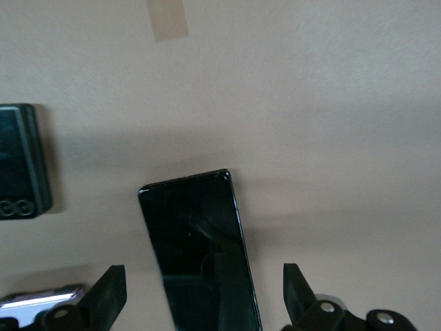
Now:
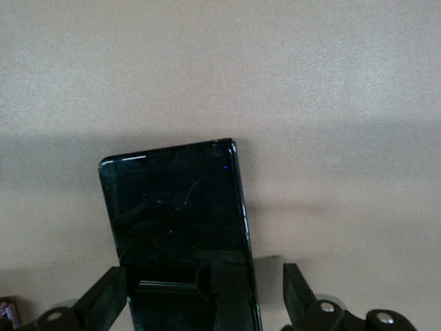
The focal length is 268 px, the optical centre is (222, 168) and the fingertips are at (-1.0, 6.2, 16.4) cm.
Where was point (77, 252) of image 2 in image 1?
[125, 250]
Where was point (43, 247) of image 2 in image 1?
[101, 248]
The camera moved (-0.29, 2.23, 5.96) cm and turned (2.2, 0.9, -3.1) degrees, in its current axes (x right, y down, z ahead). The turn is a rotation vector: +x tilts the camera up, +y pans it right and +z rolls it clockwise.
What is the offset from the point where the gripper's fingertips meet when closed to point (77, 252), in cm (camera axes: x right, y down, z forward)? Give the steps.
Same point in image 1: (125, 250)
Lens distortion: small
With the camera's turn undone = (125, 250) rotated by (-2.2, -0.9, 3.1) degrees = (114, 256)
Disparity in x = 114 - 77 = 37 px
Pixels from centre = 114 - 222 = -108 px
Depth = (focal length × move right - pixels from centre × move ahead) / disparity = (268 × (-0.29) - (-108) × 5.96) / 37 = (-77.72 - (-643.68)) / 37 = 565.96 / 37 = 15.3 cm
Right of the camera ≈ -8.4 cm
Down from the camera ≈ 4.9 cm
Offset = (right, down, depth) - fingertips = (-8.4, 4.9, 15.3) - (-1.0, 6.2, 16.4) = (-7.4, -1.3, -1.1) cm
Is that point where the fingertips would close? no
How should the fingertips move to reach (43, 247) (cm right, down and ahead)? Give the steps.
Same point in image 1: (101, 248)
Lens distortion: small
With the camera's turn undone = (101, 248) rotated by (-2.2, -0.9, 3.1) degrees = (90, 253)
Disparity in x = 90 - 43 = 47 px
Pixels from centre = 90 - 222 = -132 px
Depth = (focal length × move right - pixels from centre × move ahead) / disparity = (268 × (-0.29) - (-132) × 5.96) / 47 = (-77.72 - (-786.72)) / 47 = 709 / 47 = 15.1 cm
Right of the camera = (x - centre x) × depth / focal length = (43 - 222) × 15.1 / 268 = -10.1 cm
Down from the camera = (y - centre y) × depth / focal length = (247 - 168) × 15.1 / 268 = 4.5 cm
Offset = (right, down, depth) - fingertips = (-10.1, 4.5, 15.1) - (-1.0, 6.2, 16.4) = (-9.1, -1.7, -1.3) cm
Is that point where the fingertips would close? no
